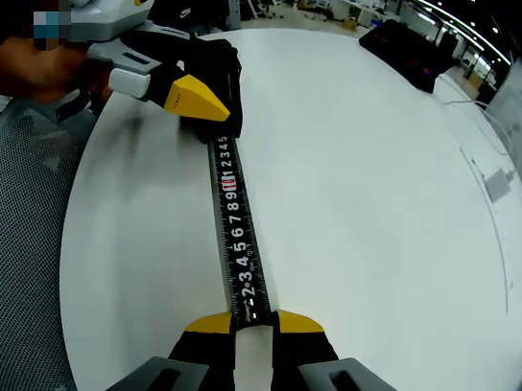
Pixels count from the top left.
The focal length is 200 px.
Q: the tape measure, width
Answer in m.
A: 0.023 meters
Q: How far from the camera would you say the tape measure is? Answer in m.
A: 0.115 meters
